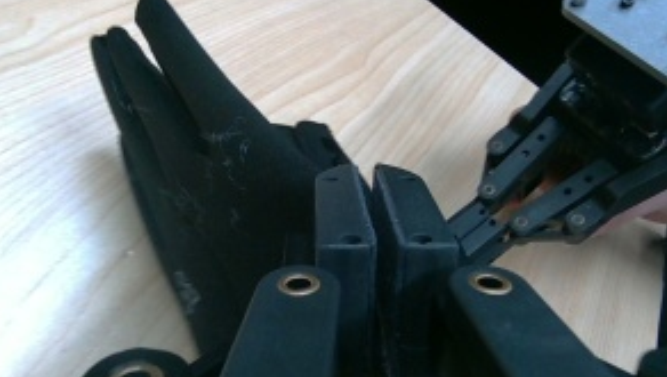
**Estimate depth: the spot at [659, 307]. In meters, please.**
Around 0.299 meters.

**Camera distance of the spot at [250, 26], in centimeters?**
Around 30.8 centimeters.

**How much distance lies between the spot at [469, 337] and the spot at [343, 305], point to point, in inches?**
I get 1.0 inches.

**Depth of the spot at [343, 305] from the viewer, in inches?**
Maybe 3.4 inches.

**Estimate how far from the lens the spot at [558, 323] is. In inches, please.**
2.6 inches from the camera.

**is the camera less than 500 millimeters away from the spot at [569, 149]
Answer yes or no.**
yes

